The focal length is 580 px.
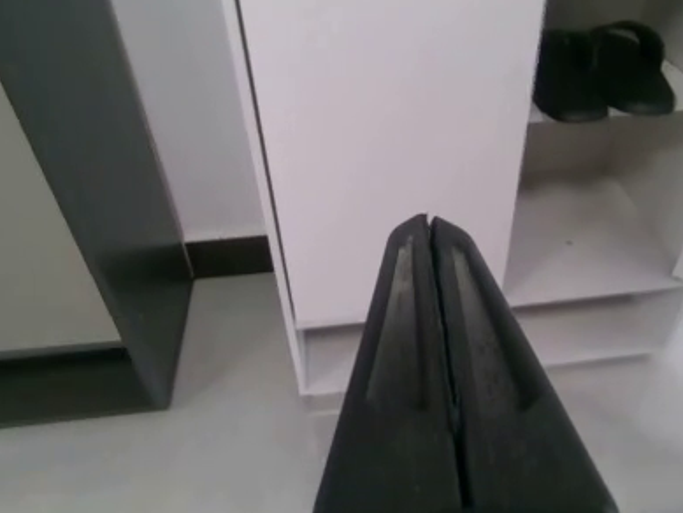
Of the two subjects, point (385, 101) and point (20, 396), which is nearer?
point (385, 101)

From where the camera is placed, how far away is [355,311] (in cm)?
70.1

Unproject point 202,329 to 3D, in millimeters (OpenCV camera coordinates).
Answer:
(-215, 115, 913)

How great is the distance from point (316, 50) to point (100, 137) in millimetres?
317

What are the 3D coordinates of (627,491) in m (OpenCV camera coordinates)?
(0.351, 0.287, 0.663)

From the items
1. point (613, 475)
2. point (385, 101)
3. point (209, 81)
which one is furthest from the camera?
point (209, 81)

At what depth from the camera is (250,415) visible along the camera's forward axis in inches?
31.18

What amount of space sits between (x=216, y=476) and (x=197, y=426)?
0.09 metres

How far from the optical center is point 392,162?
572 mm

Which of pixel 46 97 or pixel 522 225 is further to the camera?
pixel 522 225

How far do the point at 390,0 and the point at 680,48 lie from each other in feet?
1.43

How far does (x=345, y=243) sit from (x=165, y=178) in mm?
393

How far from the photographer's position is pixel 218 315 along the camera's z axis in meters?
0.94

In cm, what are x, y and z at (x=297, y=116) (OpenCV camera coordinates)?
(-3.9, -13.1, 53.8)

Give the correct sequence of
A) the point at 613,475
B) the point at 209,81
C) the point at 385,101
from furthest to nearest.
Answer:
the point at 209,81
the point at 613,475
the point at 385,101

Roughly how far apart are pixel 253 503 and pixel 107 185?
41.7 cm

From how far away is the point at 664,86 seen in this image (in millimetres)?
614

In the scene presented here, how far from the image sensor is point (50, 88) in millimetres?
569

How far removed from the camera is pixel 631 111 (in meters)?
0.60

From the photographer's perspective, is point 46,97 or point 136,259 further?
point 136,259

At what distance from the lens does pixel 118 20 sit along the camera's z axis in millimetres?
753

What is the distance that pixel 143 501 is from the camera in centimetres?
70.7

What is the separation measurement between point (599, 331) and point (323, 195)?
18.18 inches
